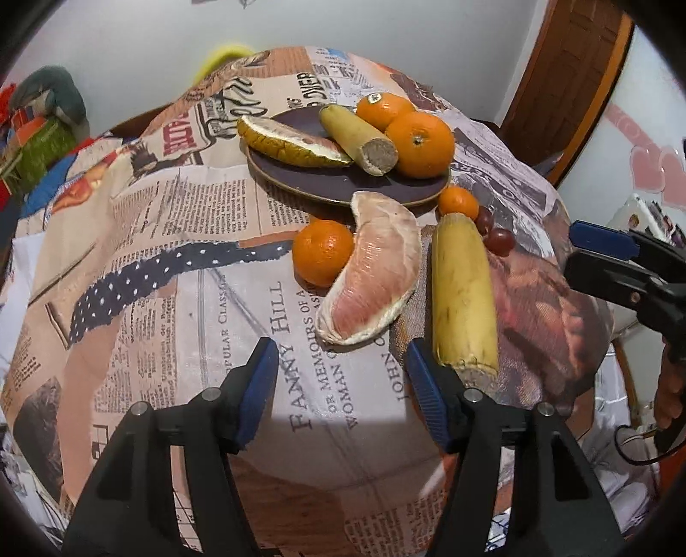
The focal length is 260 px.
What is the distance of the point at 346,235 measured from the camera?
140mm

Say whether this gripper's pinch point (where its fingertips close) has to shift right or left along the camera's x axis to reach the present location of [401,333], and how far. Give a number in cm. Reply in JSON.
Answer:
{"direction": "right", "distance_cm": 3.0}

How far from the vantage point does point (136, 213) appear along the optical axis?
0.162 m

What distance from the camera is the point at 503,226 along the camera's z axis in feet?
0.677

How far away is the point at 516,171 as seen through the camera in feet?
1.034

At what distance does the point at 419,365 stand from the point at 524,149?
2.336 metres

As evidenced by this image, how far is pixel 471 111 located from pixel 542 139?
0.638 m

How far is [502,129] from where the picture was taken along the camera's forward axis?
1.727 metres

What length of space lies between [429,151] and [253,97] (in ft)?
1.066

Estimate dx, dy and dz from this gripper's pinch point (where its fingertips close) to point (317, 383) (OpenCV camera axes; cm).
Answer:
(-1.2, 1.4, -1.6)

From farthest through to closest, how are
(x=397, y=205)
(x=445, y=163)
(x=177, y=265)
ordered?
1. (x=445, y=163)
2. (x=397, y=205)
3. (x=177, y=265)

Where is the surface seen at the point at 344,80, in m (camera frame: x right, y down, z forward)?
(0.000, -0.392, 0.423)

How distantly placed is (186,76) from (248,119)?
4.284 feet

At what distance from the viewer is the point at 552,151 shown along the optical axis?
1343 mm

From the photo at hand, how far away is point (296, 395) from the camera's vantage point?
110mm

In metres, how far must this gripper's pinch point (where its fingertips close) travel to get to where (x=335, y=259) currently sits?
0.044

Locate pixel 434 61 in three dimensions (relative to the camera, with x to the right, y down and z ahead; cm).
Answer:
(59.8, -141.9, 123.4)

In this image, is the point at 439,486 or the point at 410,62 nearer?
the point at 439,486

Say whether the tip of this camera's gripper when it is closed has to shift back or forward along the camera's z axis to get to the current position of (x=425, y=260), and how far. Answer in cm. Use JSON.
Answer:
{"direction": "forward", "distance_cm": 3.6}

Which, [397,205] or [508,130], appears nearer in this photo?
[397,205]

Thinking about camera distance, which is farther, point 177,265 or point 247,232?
point 247,232

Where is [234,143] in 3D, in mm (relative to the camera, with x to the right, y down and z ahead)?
(-110, -133, 224)

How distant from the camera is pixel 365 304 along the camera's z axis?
0.122 m

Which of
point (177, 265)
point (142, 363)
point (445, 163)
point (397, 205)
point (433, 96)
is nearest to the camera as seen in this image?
point (142, 363)

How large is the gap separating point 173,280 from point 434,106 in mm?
505

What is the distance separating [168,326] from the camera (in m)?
0.115

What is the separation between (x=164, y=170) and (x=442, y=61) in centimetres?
190.3
